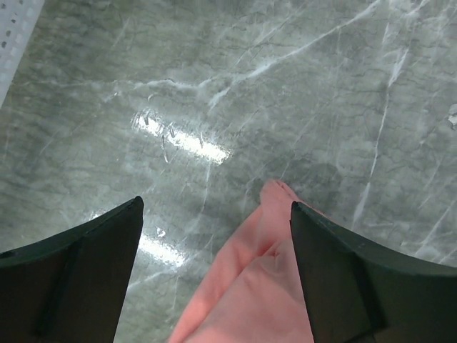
**The pink cloth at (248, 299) within 150 millimeters of the fingers' ends? Answer yes or no.**
yes

